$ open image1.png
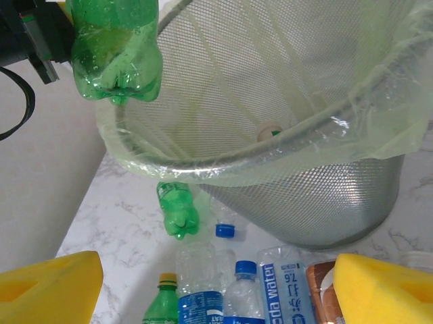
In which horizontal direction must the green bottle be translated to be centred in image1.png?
right
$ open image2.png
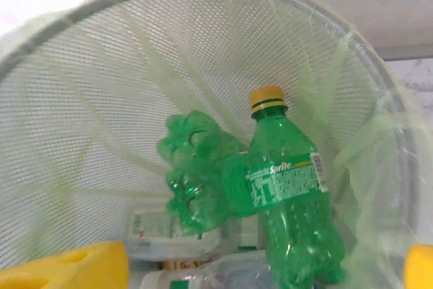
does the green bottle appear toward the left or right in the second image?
right
